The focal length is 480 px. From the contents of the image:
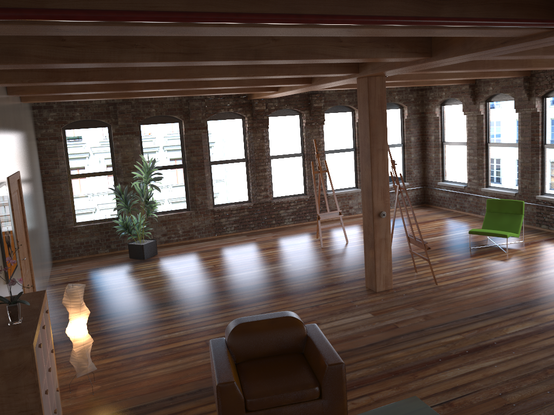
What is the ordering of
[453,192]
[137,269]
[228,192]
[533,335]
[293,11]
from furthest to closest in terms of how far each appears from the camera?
[453,192] → [228,192] → [137,269] → [533,335] → [293,11]

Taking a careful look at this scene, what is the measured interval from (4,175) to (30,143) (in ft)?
10.8

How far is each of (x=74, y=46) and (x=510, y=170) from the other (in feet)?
31.5

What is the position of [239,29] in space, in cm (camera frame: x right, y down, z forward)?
(-22, -95, 290)

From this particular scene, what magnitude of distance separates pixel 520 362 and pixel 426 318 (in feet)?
4.31

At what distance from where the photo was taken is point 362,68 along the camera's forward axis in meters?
6.41

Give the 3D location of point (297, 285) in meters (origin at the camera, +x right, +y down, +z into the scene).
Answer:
(0.32, 1.56, 7.47)

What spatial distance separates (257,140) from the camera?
11.1 metres

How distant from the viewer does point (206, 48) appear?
4.23 metres

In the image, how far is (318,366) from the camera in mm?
4063

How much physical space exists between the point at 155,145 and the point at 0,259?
20.0 ft

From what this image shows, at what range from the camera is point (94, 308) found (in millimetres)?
7073

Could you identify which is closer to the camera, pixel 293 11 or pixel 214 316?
pixel 293 11

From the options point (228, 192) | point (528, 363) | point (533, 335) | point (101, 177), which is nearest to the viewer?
point (528, 363)

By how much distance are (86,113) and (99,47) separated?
6.28 m

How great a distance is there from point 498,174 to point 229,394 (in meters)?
9.17

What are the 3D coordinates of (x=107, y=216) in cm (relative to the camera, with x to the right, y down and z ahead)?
(-362, 67, 1022)

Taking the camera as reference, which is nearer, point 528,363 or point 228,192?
point 528,363

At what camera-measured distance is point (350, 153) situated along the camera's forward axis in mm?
12291

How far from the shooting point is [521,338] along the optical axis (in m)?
5.30

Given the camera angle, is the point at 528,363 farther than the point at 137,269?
No

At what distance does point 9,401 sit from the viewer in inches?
124

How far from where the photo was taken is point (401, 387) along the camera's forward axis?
4513mm
